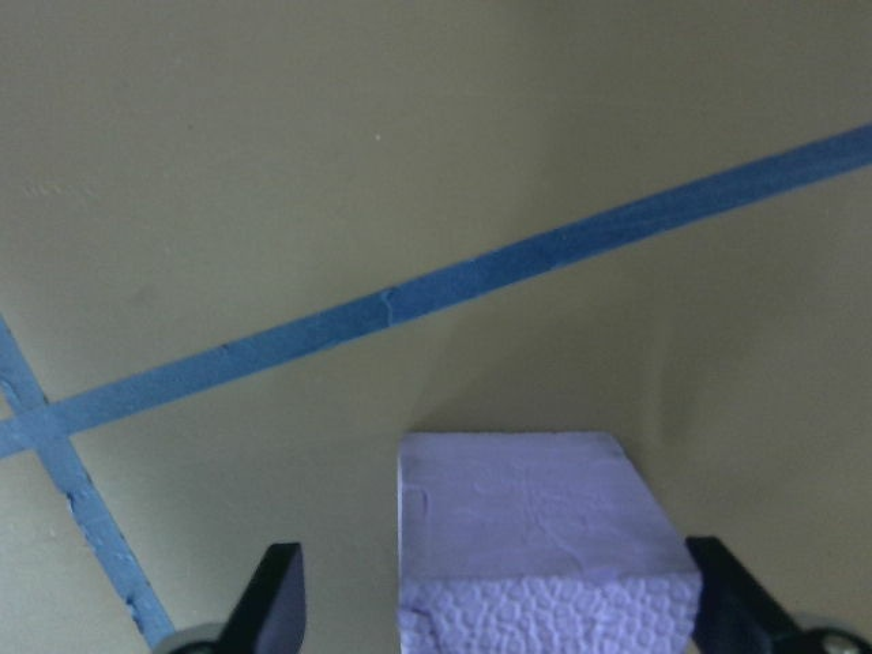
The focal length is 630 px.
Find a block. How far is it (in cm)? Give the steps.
Location: (538, 540)
Endpoints: (398, 542), (684, 542)
Span in pixels = 684 - 398 = 286 px
True span ≈ 5.7 cm
Distance = focal length × true span / span in pixels = 630 × 5.7 / 286 = 12.6 cm
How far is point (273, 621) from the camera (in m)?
0.119
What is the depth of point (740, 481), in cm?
18.3
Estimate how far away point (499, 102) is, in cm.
15.0
